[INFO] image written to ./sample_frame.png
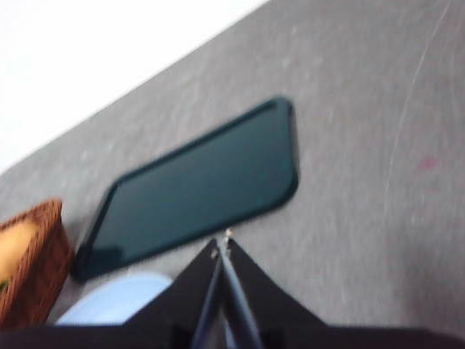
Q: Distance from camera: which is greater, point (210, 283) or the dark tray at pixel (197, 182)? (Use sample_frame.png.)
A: dark tray at pixel (197, 182)
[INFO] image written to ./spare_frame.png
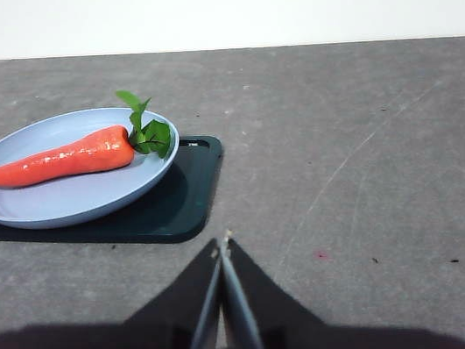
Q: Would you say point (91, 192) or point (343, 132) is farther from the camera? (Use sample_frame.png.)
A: point (91, 192)
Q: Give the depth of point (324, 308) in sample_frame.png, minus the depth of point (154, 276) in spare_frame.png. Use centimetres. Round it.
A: -5
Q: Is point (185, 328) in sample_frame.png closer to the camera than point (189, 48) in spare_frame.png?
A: Yes.
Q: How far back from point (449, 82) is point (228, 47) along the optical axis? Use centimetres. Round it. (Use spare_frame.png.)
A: 22
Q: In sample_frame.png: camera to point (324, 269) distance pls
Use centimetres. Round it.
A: 26
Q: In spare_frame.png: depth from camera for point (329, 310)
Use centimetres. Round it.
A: 25
